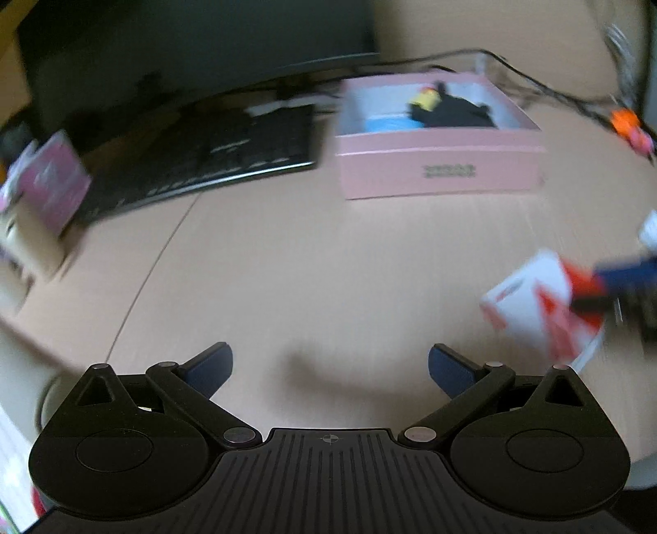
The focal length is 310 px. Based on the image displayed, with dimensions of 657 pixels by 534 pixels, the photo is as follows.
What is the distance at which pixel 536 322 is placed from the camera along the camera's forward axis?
0.175 m

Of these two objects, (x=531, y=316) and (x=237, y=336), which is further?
(x=237, y=336)

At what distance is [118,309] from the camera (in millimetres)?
260

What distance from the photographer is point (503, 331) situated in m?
0.178

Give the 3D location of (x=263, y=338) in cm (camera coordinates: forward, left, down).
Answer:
(21.2, 4.6, 4.5)

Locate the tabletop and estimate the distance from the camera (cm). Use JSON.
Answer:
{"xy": [308, 254], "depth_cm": 25.4}

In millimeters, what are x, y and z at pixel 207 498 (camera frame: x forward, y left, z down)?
(40, 21, 39)

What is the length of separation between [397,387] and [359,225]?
144 mm

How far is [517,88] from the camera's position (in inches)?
15.50

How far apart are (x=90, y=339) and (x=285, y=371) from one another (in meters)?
0.221

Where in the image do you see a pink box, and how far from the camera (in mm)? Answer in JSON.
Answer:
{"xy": [439, 168], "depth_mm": 247}

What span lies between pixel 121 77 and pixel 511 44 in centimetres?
65.1

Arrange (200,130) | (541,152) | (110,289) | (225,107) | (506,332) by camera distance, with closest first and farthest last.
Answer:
(506,332) < (541,152) < (110,289) < (200,130) < (225,107)

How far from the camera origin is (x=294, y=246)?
0.263 m

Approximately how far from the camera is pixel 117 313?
0.846 feet

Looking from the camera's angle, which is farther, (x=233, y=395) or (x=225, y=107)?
(x=225, y=107)

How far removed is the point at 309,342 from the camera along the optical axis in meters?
0.203

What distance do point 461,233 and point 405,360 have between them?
0.391ft

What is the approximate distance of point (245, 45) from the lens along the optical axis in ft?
1.071

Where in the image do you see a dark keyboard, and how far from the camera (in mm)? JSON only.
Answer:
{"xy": [230, 152], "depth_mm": 353}
